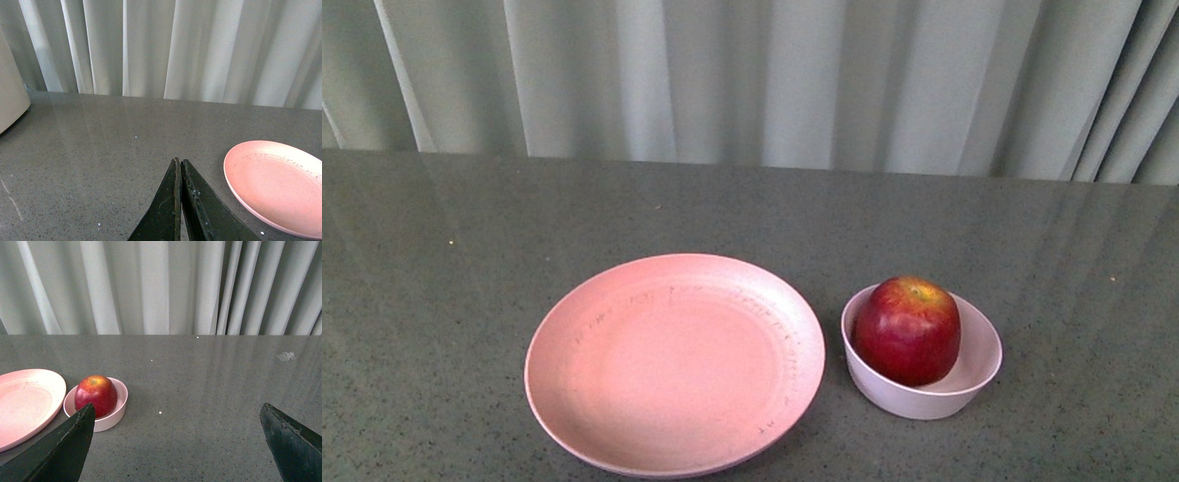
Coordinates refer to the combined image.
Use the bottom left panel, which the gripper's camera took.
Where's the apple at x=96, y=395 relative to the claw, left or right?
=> Left
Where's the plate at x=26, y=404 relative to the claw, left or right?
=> Left
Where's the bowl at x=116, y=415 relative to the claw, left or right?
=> Left
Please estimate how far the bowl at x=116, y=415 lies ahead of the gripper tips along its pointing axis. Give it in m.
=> 0.197 m
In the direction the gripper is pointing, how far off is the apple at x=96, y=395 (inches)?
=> 7.9 in
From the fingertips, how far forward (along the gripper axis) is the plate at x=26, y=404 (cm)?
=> 25.0 cm
